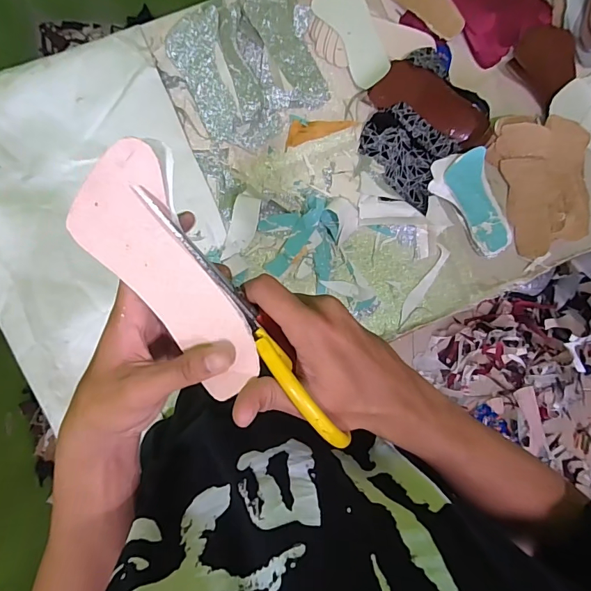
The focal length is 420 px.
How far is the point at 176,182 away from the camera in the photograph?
640mm

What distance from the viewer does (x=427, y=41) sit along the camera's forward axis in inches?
26.36

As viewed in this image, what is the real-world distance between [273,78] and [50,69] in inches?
12.92

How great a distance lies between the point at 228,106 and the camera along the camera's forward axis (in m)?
0.638

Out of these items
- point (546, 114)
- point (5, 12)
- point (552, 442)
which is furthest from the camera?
point (552, 442)

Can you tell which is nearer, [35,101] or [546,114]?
[35,101]

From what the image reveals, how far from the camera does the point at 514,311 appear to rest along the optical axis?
1517mm

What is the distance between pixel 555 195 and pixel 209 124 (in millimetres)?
568

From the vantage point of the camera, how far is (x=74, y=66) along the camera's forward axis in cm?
62.6

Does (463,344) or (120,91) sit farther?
(463,344)

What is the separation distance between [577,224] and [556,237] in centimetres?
3.7

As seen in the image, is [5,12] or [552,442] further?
[552,442]

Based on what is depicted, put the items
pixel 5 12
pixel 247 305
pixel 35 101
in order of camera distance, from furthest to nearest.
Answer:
pixel 5 12 > pixel 35 101 > pixel 247 305

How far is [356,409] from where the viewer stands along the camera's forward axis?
10.74 inches

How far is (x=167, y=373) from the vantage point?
0.831 ft

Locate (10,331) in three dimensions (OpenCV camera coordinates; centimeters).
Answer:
(-42.3, 5.4, 61.5)

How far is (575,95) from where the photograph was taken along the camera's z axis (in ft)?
2.265

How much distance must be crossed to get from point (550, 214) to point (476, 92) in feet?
0.768

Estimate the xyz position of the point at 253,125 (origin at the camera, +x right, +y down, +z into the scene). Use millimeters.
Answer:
(-64, -259, 643)

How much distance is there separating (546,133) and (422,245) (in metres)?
0.257

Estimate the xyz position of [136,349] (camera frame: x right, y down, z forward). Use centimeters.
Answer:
(-10.4, 3.5, 27.0)

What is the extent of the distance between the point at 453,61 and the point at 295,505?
72.7cm

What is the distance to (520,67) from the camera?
69.2cm
